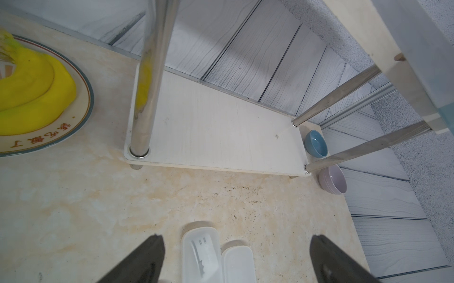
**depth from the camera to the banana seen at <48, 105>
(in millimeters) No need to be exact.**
224 mm

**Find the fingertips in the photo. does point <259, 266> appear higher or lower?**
Lower

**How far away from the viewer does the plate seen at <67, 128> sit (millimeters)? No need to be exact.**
254 mm

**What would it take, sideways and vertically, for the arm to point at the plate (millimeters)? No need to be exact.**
Left: 265 mm and up: 3 mm

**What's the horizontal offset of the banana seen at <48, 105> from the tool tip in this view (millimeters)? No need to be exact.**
Left: 260 mm

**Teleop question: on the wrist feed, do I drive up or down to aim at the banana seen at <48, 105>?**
Up

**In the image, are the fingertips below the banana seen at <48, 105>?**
Yes

